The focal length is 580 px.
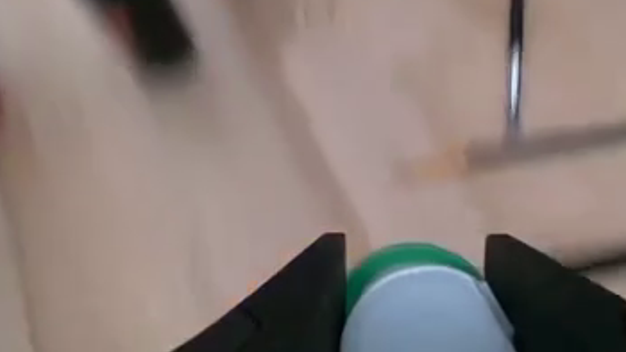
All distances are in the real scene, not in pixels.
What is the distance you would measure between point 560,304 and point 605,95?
0.698ft

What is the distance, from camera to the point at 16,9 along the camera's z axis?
0.321m

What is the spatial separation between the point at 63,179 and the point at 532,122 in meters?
0.214

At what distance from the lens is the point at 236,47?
0.956 feet

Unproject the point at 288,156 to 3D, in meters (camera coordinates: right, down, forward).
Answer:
(-0.010, -0.009, 0.262)

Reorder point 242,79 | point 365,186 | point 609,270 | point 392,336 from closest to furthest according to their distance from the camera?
point 392,336 → point 609,270 → point 365,186 → point 242,79

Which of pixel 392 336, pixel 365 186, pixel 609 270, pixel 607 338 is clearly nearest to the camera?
pixel 607 338

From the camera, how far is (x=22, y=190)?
275mm

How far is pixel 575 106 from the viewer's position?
252mm

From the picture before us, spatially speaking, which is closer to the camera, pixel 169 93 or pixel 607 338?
pixel 607 338

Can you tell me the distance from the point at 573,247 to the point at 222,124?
164 millimetres

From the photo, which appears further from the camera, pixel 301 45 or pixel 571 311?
pixel 301 45

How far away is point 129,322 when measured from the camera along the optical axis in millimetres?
242

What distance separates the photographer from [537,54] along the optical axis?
0.266 metres

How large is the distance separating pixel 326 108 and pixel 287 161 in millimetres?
32

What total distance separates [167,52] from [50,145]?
0.072 meters

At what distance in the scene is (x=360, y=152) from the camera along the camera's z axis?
0.847 feet

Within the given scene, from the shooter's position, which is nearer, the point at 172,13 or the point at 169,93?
the point at 172,13

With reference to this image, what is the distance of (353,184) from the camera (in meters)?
0.252

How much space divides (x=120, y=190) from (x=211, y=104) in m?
0.057

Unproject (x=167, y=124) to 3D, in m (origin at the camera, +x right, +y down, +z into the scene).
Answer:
(-0.068, -0.024, 0.278)

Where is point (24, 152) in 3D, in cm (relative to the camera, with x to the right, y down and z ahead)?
(-13.4, -1.1, 28.3)

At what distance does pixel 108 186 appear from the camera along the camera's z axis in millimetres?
269
